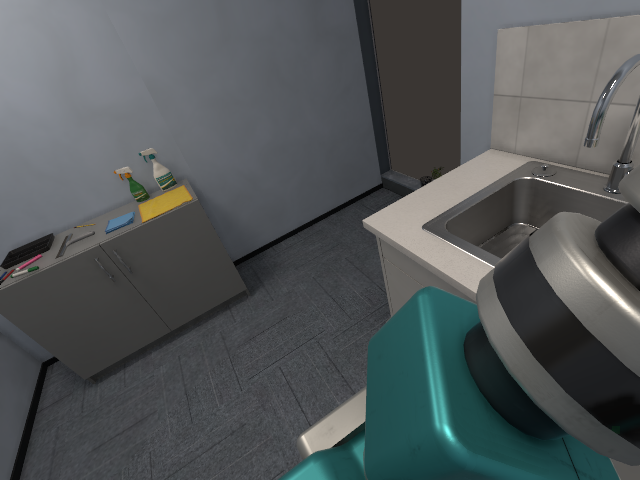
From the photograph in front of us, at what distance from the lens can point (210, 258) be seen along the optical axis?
2.007m

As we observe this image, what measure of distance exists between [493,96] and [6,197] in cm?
244.6

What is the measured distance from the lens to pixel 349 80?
2436mm

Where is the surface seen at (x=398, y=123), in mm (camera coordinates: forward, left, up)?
(2609, -642, 953)

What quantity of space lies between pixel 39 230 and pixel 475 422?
2470 mm

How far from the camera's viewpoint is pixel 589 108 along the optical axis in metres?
0.897

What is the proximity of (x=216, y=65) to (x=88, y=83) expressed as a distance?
2.300 feet

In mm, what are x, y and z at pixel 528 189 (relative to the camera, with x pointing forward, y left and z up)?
(1042, -682, 165)

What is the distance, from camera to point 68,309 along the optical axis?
1731 mm

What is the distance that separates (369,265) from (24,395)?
2300 mm

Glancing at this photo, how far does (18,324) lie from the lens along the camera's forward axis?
164.6cm

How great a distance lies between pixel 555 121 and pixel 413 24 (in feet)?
4.763

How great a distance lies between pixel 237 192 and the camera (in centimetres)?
238.4

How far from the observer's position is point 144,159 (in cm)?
193.1

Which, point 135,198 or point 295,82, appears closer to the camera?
point 135,198

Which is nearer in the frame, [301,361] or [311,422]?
[311,422]

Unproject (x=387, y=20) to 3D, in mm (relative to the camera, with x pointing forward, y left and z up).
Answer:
(2195, -465, 1511)

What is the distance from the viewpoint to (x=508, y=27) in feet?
3.228

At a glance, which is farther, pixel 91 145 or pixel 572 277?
pixel 91 145

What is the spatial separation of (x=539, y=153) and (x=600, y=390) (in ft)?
3.971

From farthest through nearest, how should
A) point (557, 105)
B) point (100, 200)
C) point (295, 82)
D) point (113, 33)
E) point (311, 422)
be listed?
point (295, 82)
point (100, 200)
point (113, 33)
point (311, 422)
point (557, 105)

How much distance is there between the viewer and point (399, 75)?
234.4cm

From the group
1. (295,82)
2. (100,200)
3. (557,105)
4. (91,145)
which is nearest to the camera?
(557,105)
